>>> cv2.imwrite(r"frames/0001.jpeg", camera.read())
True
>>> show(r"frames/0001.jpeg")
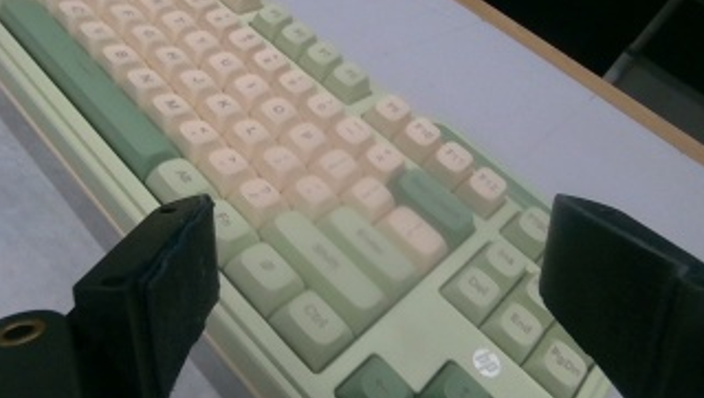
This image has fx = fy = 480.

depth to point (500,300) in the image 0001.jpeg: 0.179 m
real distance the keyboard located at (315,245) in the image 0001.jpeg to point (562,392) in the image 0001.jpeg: 0.098 m
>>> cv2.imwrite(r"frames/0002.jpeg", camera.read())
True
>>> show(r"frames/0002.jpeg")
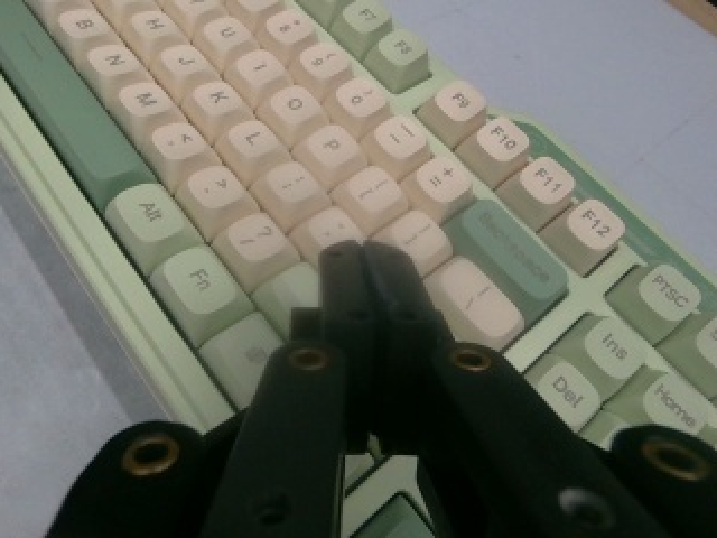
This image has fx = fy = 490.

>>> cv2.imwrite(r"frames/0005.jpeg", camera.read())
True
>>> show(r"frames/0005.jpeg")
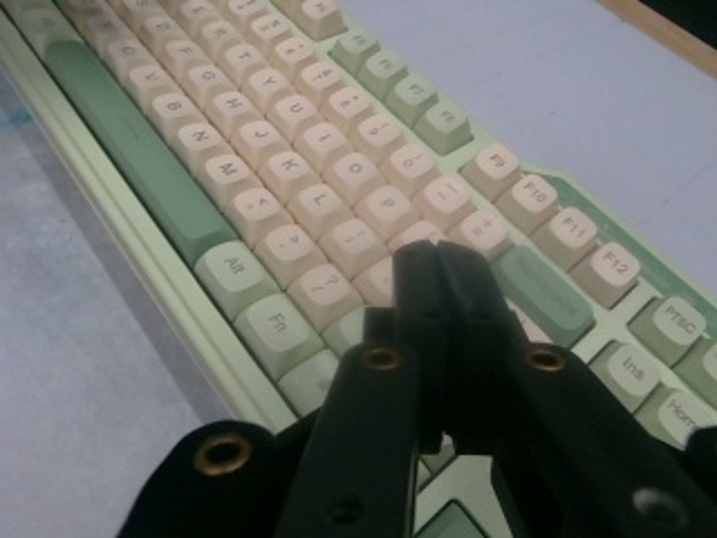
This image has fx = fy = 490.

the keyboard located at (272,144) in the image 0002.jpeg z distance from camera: 0.142 m
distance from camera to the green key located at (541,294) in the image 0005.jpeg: 0.154 m
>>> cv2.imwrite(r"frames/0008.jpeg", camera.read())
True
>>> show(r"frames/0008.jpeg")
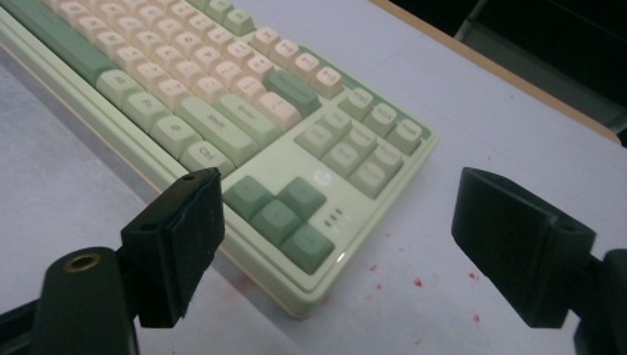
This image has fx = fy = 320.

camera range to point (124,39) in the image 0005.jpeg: 0.204 m
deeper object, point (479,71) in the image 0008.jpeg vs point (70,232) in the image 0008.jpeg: point (479,71) in the image 0008.jpeg
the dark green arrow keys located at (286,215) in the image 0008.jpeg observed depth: 0.151 m
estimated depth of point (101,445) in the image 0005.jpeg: 0.145 m
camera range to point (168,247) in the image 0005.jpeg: 0.161 m
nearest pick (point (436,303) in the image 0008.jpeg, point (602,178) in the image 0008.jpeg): point (436,303) in the image 0008.jpeg
